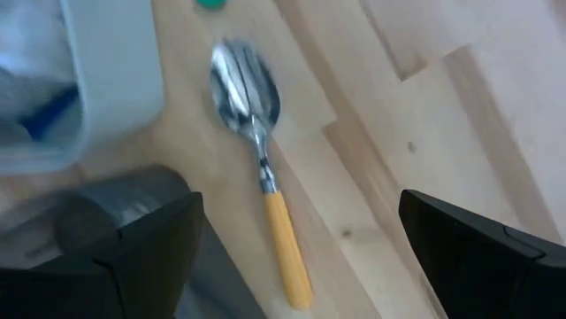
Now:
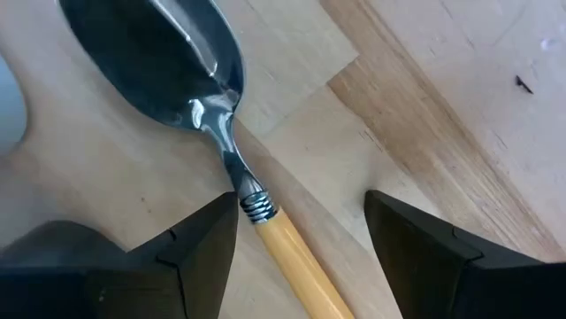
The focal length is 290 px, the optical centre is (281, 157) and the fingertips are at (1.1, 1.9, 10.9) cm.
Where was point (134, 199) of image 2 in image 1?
[201, 167]
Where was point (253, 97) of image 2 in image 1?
[282, 129]
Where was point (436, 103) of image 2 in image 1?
[373, 149]
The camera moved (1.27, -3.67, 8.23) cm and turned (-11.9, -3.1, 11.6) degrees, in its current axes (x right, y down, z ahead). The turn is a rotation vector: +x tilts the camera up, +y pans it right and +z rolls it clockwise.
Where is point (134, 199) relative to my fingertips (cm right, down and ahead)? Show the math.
Match in image 1: (201, 167)
Lens distortion: small
With the camera's turn undone = (201, 167) rotated by (11.9, 3.1, -11.6) degrees = (215, 121)
Shift in x = 215 - 134 = 81 px
Pixels from centre = 215 - 281 = -66 px
Depth = (focal length · move right - pixels from centre · move ahead) / shift = (290 · 1.27 - (-66) · 8.23) / 81 = (368.3 - (-543.18)) / 81 = 911.48 / 81 = 11.3 cm
Right of the camera = (x - centre x) · depth / focal length = (134 - 281) · 11.3 / 290 = -5.7 cm
Down from the camera = (y - centre y) · depth / focal length = (199 - 157) · 11.3 / 290 = 1.6 cm
Offset = (right, down, depth) - fingertips = (-5.7, 1.6, 11.3) - (1.1, 1.9, 10.9) = (-6.8, -0.3, 0.4) cm
Would the fingertips close on that exact spot? no
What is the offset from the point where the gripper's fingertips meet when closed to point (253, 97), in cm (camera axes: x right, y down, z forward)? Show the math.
Match in image 1: (282, 129)
Lens distortion: small
With the camera's turn undone = (282, 129) rotated by (11.9, 3.1, -11.6) degrees = (286, 65)
Shift in x = 286 - 253 = 33 px
Pixels from centre = 286 - 281 = 5 px
Depth = (focal length · move right - pixels from centre · move ahead) / shift = (290 · 1.27 - 5 · 8.23) / 33 = (368.3 - 41.15) / 33 = 327.15 / 33 = 9.9 cm
Right of the camera = (x - centre x) · depth / focal length = (253 - 281) · 9.9 / 290 = -1.0 cm
Down from the camera = (y - centre y) · depth / focal length = (97 - 157) · 9.9 / 290 = -2.0 cm
Offset = (right, down, depth) - fingertips = (-1.0, -2.0, 9.9) - (1.1, 1.9, 10.9) = (-2.1, -3.9, -1.0) cm
Would the fingertips close on that exact spot? no
